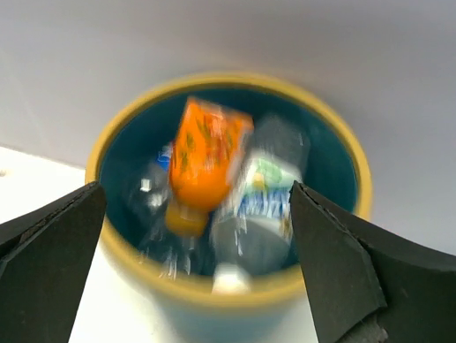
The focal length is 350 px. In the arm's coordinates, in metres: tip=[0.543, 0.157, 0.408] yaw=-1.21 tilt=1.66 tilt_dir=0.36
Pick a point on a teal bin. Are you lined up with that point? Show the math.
Teal bin: at (208, 317)
Spot straight below the gripper: (208, 291)
Gap right in the image ~ 0.000 m
Gap up in the image ~ -0.012 m
Image right, in the arm's axes = (cos(yaw), sin(yaw)) = (cos(-1.21), sin(-1.21)) = (0.353, -0.936)
Image up, in the arm's axes = (-sin(yaw), cos(yaw)) = (0.936, 0.353)
Move = gap right * image right + gap up * image up = 0.000 * (0.353, -0.936) + (-0.012) * (0.936, 0.353) = (-0.011, -0.004) m
New position = tip + move = (0.543, 0.157) + (-0.011, -0.004) = (0.532, 0.153) m
Distance to move = sqrt((-0.011)**2 + (-0.004)**2) = 0.012 m
Lined up (within 0.02 m)? 0.012 < 0.02, so yes
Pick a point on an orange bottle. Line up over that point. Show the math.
Orange bottle: at (208, 145)
Spot straight below the gripper: (208, 291)
Gap right in the image ~ -0.001 m
Gap up in the image ~ 0.110 m
Image right, in the arm's axes = (cos(yaw), sin(yaw)) = (cos(-1.21), sin(-1.21)) = (0.353, -0.936)
Image up, in the arm's axes = (-sin(yaw), cos(yaw)) = (0.936, 0.353)
Move = gap right * image right + gap up * image up = -0.001 * (0.353, -0.936) + 0.110 * (0.936, 0.353) = (0.103, 0.040) m
New position = tip + move = (0.543, 0.157) + (0.103, 0.040) = (0.646, 0.197) m
Distance to move = sqrt(0.103**2 + 0.040**2) = 0.110 m
Lined up before moving (within 0.02 m)? 0.110 >= 0.02, so no
